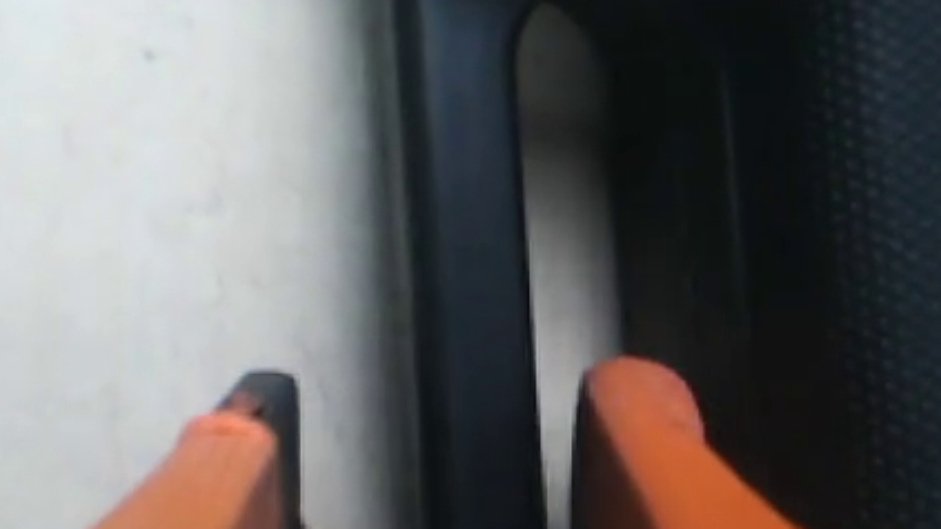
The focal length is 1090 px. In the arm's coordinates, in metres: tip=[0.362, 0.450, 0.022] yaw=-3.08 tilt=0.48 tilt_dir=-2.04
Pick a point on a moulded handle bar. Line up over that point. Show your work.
Moulded handle bar: pixel (466, 225)
Spot straight below the gripper: (442, 447)
Gap right in the picture ≈ 0.000 m
Gap up in the picture ≈ 0.024 m
Picture right, in the arm's axes = (cos(yaw), sin(yaw)) = (cos(-3.08), sin(-3.08)) = (-0.998, -0.062)
Picture up, in the arm's axes = (-sin(yaw), cos(yaw)) = (0.062, -0.998)
Move = gap right · picture right + gap up · picture up = 0.000 · (-0.998, -0.062) + 0.024 · (0.062, -0.998) = (0.001, -0.024) m
New position = tip + move = (0.362, 0.450) + (0.001, -0.024) = (0.363, 0.426) m
Distance to move = √(0.001² + (-0.024)²) = 0.024 m
Lined up already (within 0.02 m)? 0.024 ≥ 0.02, so no
